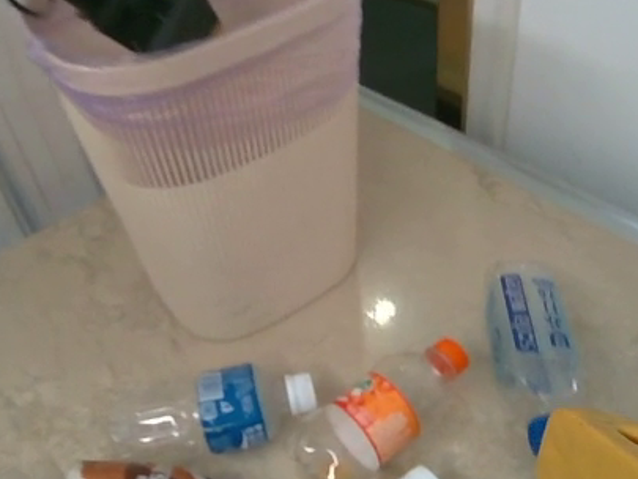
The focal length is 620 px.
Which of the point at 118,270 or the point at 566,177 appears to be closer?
the point at 118,270

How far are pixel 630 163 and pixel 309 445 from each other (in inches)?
19.32

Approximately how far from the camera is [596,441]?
0.085m

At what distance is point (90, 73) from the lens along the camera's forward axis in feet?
1.227

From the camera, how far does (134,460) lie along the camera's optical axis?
0.461 m

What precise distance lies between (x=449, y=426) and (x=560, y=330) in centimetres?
11.3

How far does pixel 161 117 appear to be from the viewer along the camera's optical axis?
0.399 m

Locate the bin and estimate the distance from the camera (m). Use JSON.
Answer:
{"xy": [235, 216], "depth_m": 0.482}

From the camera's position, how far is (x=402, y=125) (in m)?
0.825

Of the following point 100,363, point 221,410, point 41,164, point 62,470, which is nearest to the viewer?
point 221,410

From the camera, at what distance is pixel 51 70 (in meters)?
0.403

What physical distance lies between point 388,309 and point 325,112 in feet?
0.702

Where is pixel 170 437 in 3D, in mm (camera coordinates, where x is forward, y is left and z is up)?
(461, 111, -148)

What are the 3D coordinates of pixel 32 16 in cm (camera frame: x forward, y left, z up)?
(47.5, 23.4, 18.2)

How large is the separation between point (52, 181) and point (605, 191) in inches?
27.09

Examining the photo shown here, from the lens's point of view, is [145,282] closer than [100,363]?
No

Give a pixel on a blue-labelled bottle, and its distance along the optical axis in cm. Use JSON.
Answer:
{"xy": [219, 408], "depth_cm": 46.6}

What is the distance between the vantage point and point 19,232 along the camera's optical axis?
79.7cm

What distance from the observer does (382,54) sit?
8.528ft
